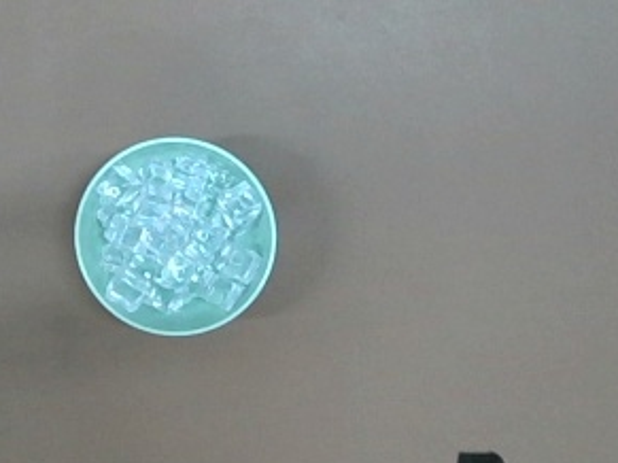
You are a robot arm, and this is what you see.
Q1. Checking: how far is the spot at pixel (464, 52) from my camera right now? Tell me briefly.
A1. About 586 millimetres from the camera.

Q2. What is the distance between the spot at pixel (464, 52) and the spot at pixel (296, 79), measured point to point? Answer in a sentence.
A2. It's about 122 millimetres.

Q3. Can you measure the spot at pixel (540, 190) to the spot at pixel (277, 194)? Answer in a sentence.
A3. I'd say 192 millimetres.

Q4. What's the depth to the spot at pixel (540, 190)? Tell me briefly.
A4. 608 millimetres or so.

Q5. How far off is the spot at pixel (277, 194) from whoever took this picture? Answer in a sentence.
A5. Its depth is about 596 millimetres.

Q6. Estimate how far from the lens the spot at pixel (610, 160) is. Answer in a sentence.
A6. Its depth is about 607 millimetres.

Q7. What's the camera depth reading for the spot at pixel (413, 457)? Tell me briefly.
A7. Around 641 millimetres.

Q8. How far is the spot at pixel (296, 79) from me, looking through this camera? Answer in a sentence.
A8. It's roughly 582 millimetres from the lens.

